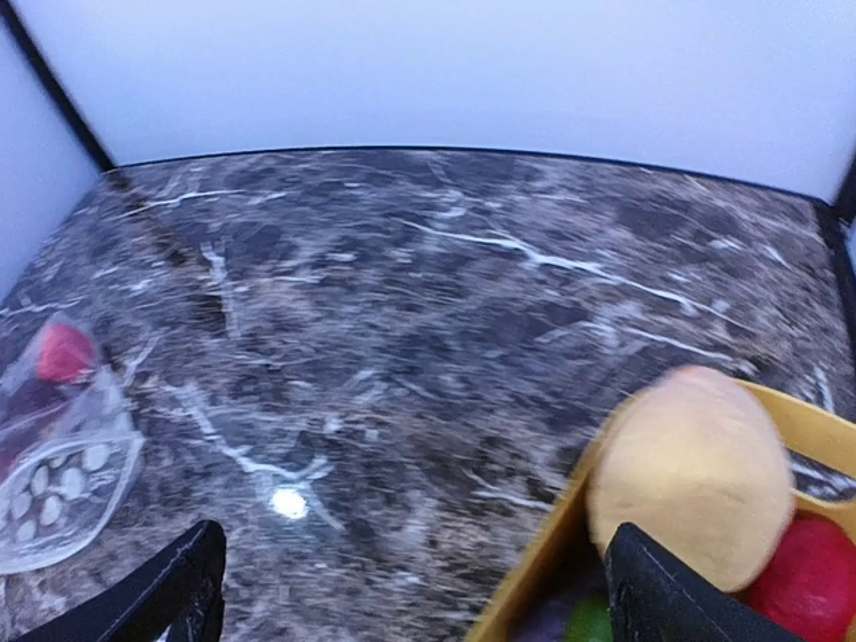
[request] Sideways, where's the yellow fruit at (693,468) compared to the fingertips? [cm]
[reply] right 9.5 centimetres
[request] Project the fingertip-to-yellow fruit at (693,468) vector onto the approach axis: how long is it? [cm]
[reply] approximately 3.6 centimetres
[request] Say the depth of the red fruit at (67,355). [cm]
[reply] approximately 36.6 centimetres
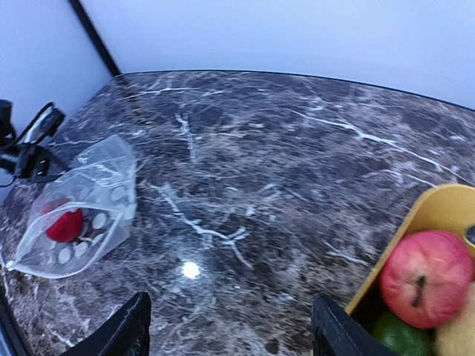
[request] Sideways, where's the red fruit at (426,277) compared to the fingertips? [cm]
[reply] right 11.3 centimetres
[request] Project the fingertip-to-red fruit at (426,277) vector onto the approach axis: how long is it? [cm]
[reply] approximately 1.3 centimetres
